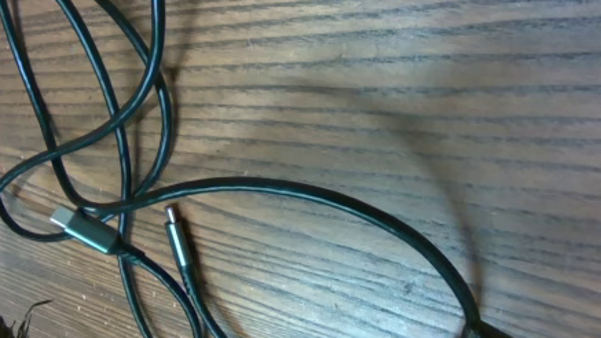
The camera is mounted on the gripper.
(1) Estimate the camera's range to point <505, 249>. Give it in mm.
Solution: ~165 mm
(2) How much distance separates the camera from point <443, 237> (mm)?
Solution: ~170 mm
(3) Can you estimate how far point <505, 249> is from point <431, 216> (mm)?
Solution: ~27 mm
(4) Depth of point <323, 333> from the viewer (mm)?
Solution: ~199 mm
